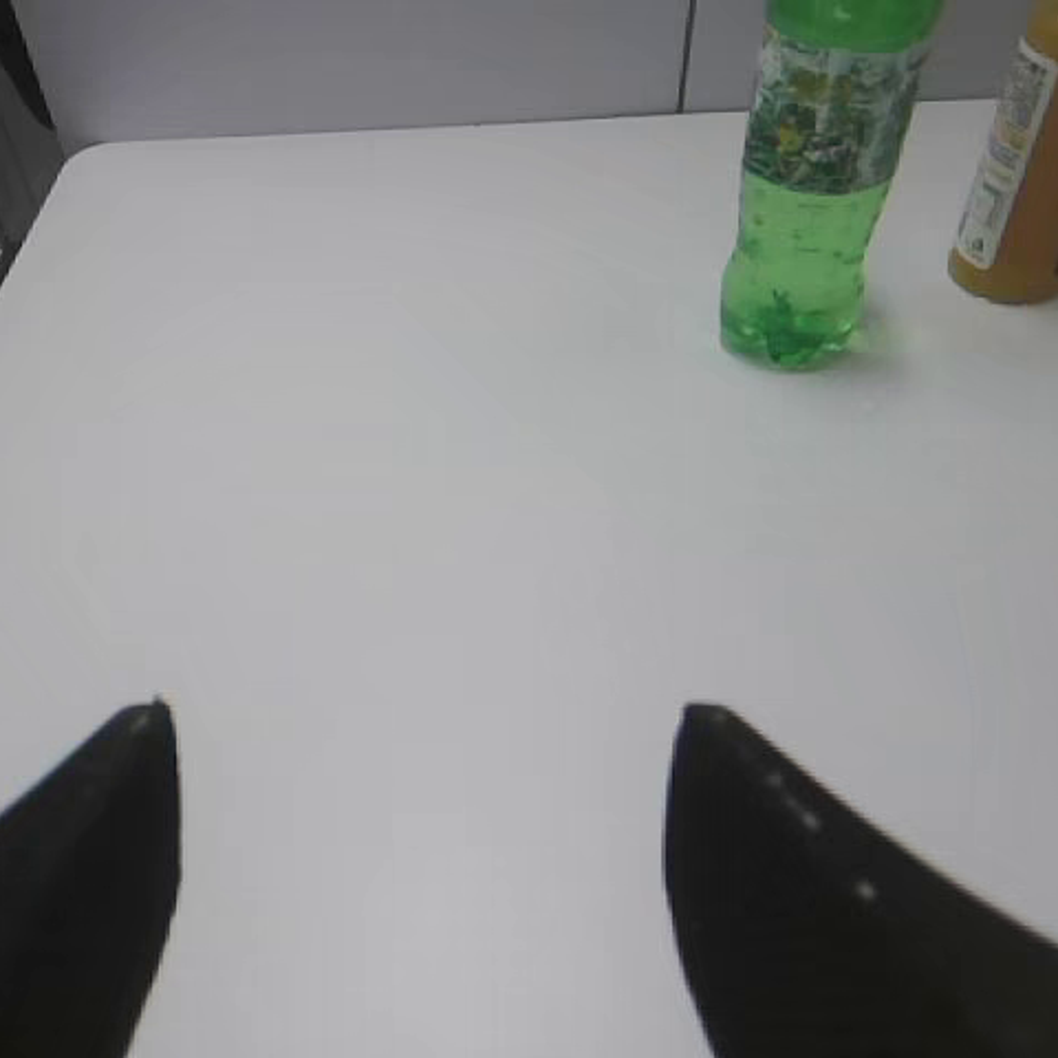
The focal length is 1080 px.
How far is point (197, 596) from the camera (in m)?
0.394
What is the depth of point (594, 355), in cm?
47.9
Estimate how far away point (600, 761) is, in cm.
34.2
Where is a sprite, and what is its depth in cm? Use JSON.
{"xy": [814, 188], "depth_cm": 40.1}
